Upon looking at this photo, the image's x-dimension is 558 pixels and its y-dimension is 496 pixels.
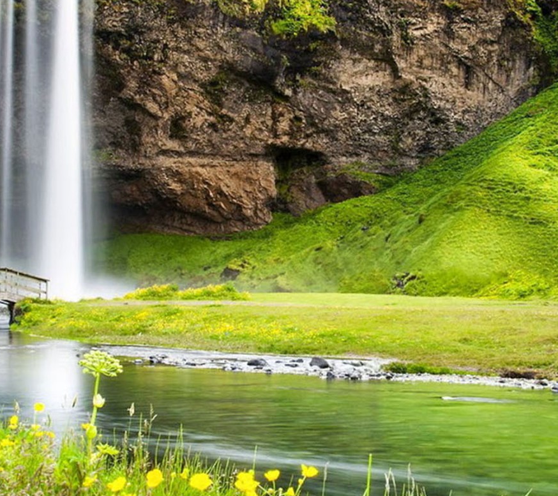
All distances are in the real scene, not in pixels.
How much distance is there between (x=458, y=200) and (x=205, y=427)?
177ft

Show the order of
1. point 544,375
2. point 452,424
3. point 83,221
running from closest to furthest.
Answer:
point 452,424, point 544,375, point 83,221

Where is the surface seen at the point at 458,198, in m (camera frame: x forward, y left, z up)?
(64.53, -16.04, 4.45)

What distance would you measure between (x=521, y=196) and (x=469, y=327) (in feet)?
118

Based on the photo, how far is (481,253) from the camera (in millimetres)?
55232

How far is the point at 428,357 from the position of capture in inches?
1031

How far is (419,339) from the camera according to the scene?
2851cm

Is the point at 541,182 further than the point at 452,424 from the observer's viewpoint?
Yes

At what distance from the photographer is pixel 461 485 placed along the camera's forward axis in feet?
32.2

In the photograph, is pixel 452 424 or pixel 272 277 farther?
pixel 272 277

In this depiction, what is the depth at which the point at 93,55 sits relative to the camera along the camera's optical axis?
75.4 metres

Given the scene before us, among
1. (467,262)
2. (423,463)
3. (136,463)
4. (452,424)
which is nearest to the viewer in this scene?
(136,463)

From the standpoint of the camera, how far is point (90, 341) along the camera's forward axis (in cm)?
3408

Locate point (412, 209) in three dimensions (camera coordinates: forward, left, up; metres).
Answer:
(76.15, -14.05, 4.17)

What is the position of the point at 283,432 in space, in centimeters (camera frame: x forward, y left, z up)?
(1363, -8, -349)

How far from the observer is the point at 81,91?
75.3m

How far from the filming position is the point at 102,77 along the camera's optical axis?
7693cm

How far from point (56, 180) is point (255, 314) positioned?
46534mm

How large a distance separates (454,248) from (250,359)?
3400 centimetres

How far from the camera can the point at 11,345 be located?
106ft

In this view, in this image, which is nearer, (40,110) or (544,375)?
(544,375)

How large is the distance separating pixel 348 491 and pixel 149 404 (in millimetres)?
8258

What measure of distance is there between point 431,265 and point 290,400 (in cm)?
4088
